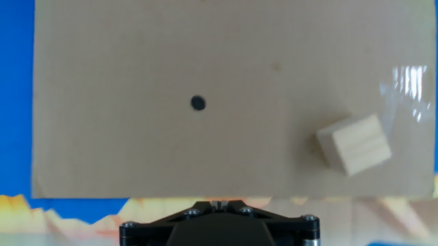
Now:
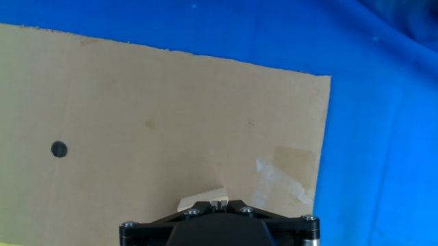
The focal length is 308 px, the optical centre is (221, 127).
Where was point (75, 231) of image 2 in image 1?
[226, 174]
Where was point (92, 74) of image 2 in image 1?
[214, 28]
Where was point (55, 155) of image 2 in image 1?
[195, 108]
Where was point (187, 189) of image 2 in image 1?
[319, 121]
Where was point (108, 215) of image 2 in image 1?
[252, 156]
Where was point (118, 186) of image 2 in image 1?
[257, 128]
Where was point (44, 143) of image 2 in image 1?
[183, 99]
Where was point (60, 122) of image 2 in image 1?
[194, 78]
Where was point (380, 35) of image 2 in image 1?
out of view
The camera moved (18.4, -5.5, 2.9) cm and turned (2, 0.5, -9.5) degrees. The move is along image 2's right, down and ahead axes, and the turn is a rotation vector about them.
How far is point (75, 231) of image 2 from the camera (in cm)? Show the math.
Match in image 1: (226, 174)
Lens distortion: small
Corrected for the turn = (226, 174) rotated by (-2, -0.5, 9.5) degrees = (215, 185)
Disparity in x = 215 - 75 = 140 px
Pixels from centre = 215 - 221 = -6 px
Depth = (focal length * move right - pixels from centre * move ahead) / disparity = (308 * 18.4 - (-6) * 2.9) / 140 = (5667.2 - (-17.4)) / 140 = 5684.6 / 140 = 40.6 cm
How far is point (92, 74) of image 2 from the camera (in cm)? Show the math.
Match in image 1: (214, 28)
Lens distortion: small
Corrected for the turn = (214, 28) rotated by (-2, -0.5, 9.5) degrees = (227, 40)
Disparity in x = 227 - 92 = 135 px
Pixels from centre = 227 - 221 = 6 px
Depth = (focal length * move right - pixels from centre * move ahead) / disparity = (308 * 18.4 - 6 * 2.9) / 135 = (5667.2 - 17.4) / 135 = 5649.8 / 135 = 41.9 cm
